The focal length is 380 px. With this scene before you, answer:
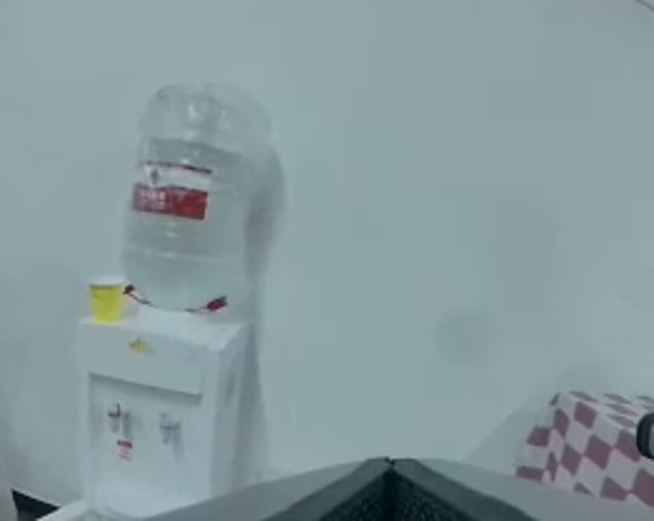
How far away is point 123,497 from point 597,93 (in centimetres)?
167.8

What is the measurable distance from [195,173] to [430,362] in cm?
74.5

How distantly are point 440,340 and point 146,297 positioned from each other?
2.404ft

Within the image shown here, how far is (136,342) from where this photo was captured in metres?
0.681

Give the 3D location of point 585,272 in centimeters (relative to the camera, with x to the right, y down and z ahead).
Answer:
(76.8, 3.1, 96.4)

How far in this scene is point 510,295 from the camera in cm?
96.6

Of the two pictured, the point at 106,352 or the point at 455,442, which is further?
the point at 455,442

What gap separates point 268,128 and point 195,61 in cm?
33.4

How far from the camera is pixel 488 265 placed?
3.162 feet

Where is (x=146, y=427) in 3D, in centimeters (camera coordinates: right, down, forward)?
(-38.6, 34.2, 72.2)

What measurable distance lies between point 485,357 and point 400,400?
0.270 meters

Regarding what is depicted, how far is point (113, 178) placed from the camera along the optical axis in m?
0.957

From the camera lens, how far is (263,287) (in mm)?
972

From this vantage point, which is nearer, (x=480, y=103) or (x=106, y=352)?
(x=106, y=352)

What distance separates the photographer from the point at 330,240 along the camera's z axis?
0.966m

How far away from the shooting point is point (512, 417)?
98.1cm

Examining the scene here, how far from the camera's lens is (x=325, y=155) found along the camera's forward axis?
3.147ft

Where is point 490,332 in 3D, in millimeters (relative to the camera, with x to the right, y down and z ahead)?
(453, 202, 970)

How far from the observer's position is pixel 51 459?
99.0 centimetres

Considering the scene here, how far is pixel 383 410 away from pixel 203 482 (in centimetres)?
50.2
